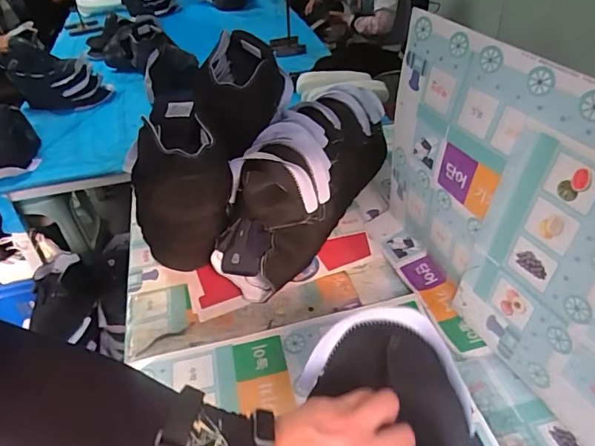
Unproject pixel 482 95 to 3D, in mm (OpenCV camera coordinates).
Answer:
(289, -200, 711)

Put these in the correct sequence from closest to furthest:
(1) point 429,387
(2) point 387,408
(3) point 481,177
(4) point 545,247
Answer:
(2) point 387,408 → (1) point 429,387 → (4) point 545,247 → (3) point 481,177

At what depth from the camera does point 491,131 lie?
0.71m

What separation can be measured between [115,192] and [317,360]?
2.00 meters

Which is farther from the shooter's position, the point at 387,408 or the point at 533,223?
the point at 533,223

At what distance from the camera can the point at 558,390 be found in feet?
2.34

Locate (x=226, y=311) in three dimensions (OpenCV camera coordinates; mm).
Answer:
(-138, 169, 925)

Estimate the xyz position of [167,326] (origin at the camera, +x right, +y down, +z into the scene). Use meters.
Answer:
(-0.246, 0.192, 0.903)

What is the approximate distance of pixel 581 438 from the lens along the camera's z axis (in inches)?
27.45

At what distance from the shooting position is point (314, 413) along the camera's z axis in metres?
0.44

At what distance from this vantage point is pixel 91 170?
4.269 feet

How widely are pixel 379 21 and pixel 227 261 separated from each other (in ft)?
6.30

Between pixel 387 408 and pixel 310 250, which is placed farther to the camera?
pixel 310 250

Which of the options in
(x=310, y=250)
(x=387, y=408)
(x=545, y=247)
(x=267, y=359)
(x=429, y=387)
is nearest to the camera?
(x=387, y=408)

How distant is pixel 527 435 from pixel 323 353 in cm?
36.4

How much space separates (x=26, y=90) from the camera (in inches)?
61.62

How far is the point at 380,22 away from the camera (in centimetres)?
234.5

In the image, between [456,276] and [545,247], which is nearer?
[545,247]

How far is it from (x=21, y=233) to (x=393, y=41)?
1959 millimetres

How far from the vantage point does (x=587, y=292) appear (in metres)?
0.63

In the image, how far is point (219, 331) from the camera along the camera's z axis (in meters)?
0.90

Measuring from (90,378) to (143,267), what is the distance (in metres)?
0.65

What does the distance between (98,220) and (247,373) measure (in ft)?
5.36
